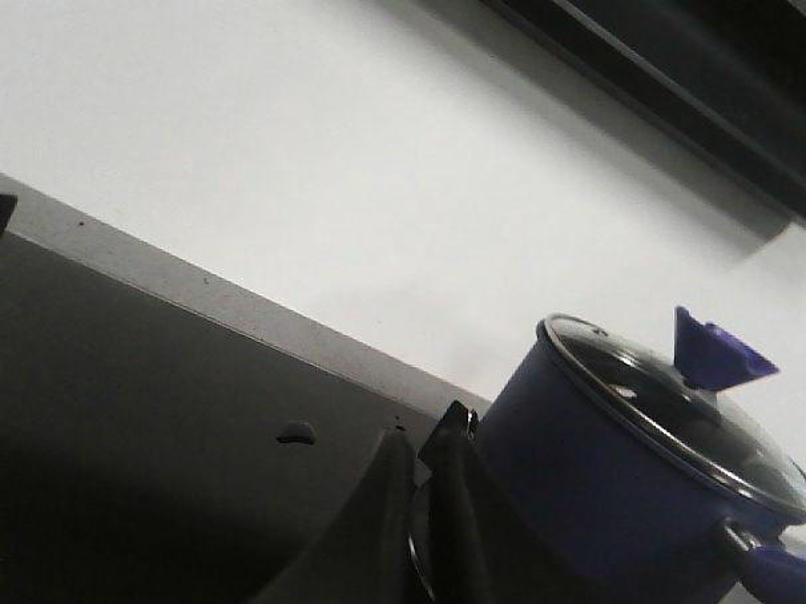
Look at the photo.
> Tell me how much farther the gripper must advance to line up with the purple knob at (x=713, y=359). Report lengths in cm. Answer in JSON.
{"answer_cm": 20.4}
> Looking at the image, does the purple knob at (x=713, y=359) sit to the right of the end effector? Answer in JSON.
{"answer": true}
